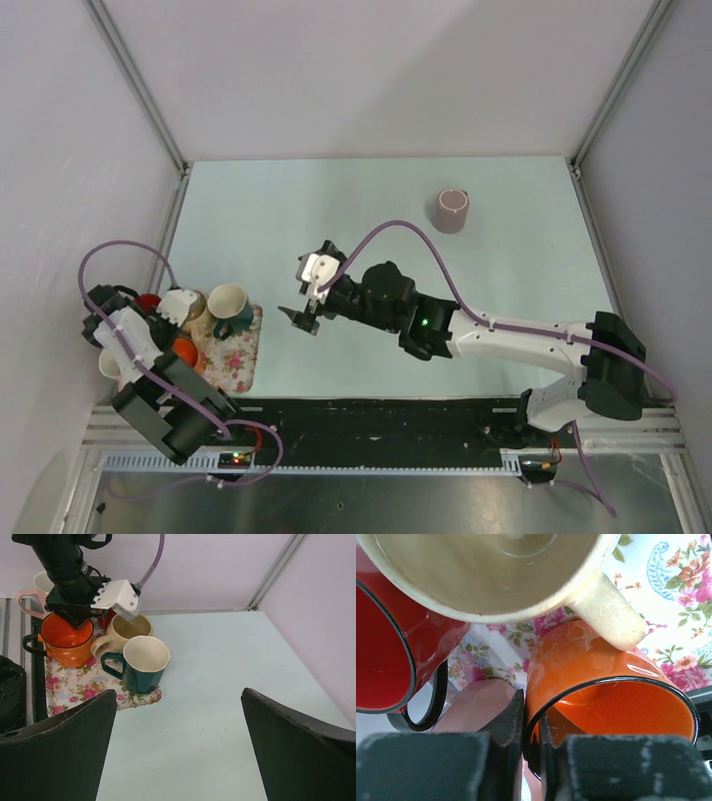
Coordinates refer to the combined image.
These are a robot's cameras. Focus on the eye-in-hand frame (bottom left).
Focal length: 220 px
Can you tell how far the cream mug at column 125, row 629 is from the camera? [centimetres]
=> approximately 49.2 cm
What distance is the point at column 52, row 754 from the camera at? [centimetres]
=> approximately 7.6 cm
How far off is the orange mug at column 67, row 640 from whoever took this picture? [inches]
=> approximately 17.5 in
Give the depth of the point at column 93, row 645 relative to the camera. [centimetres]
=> approximately 41.2 cm
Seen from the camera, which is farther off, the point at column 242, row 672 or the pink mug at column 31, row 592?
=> the point at column 242, row 672
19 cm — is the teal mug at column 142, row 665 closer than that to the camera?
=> no
